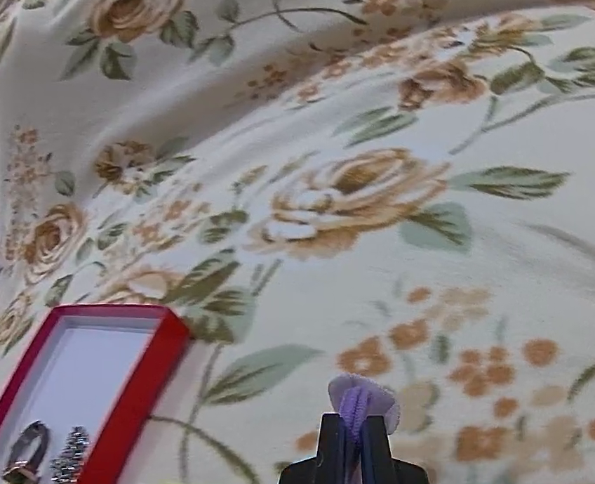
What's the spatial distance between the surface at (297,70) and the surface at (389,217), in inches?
12.3 in

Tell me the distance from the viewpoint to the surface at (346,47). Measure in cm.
48.2 cm

